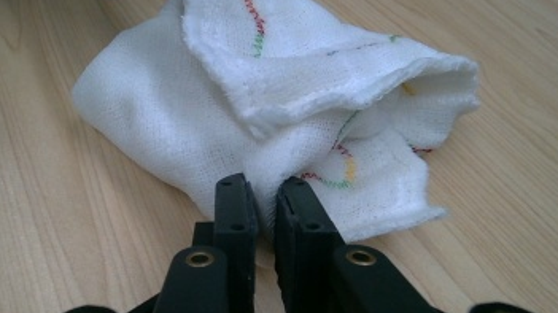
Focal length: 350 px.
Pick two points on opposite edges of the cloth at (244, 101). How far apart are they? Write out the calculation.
Actual size ≈ 11.6 cm
Endpoints: (96, 57), (416, 152)
Apparent size = sqrt((416 - 96)^2 + (152 - 57)^2) = 334 px
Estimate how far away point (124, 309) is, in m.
0.12
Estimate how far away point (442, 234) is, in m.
0.14
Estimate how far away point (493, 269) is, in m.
0.14
